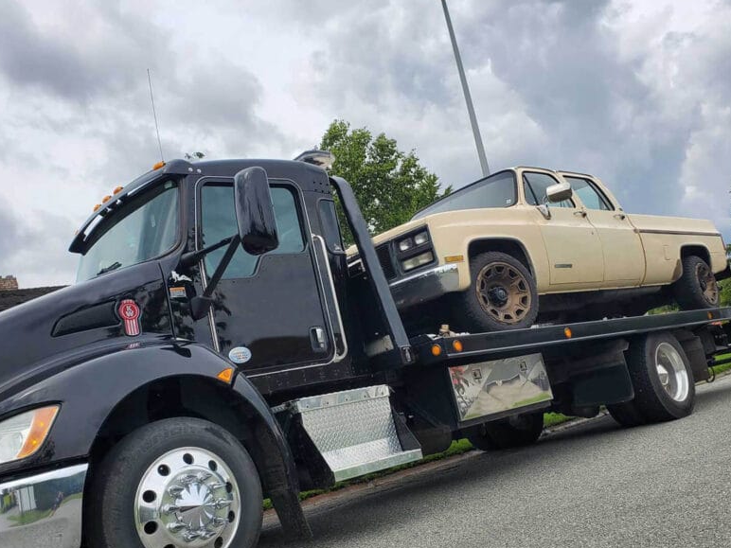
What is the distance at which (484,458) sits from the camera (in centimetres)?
821

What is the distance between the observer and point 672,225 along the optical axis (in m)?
8.76

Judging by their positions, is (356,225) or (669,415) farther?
(669,415)

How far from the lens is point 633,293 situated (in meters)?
8.38

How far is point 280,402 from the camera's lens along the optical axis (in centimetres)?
500

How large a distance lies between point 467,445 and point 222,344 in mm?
5350

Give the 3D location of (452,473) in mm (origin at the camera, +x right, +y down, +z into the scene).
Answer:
(829, 1917, 7359)

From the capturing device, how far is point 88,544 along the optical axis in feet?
12.1

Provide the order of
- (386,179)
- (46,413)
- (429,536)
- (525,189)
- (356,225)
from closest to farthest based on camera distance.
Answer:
(46,413), (429,536), (356,225), (525,189), (386,179)

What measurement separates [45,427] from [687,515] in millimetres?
3151

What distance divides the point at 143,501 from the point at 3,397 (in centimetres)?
84

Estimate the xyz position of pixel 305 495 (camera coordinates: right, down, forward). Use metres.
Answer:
(-0.59, 2.17, 7.47)

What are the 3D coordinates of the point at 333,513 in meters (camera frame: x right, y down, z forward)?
(-0.26, 1.97, 6.28)

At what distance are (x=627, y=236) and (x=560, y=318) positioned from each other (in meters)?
1.17

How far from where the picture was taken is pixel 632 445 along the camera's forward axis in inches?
260

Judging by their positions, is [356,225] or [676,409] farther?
[676,409]

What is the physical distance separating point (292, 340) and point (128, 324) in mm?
1126

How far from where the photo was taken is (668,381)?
26.1ft

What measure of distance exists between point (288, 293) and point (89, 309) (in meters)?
1.34

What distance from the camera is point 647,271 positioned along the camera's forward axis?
8175mm

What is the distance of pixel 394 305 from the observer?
217 inches

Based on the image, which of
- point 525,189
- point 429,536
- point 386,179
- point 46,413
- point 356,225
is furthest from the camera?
point 386,179

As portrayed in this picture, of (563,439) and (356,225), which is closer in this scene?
(356,225)
